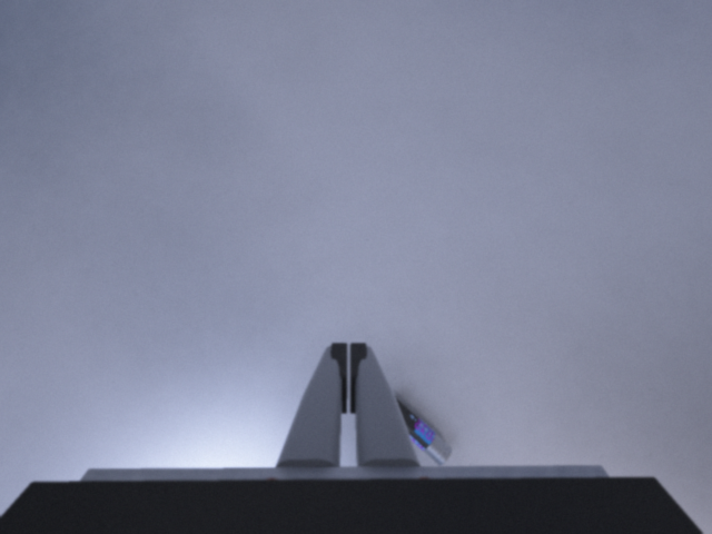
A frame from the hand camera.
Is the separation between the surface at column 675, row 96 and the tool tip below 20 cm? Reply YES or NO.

NO

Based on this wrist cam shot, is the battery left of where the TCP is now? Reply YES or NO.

NO

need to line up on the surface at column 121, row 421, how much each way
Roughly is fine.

Left by 17 cm; down by 12 cm

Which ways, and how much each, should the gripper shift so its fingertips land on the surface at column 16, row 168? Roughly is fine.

Left by 30 cm; up by 5 cm; forward by 22 cm

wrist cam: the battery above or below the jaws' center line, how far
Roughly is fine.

Down by 10 cm

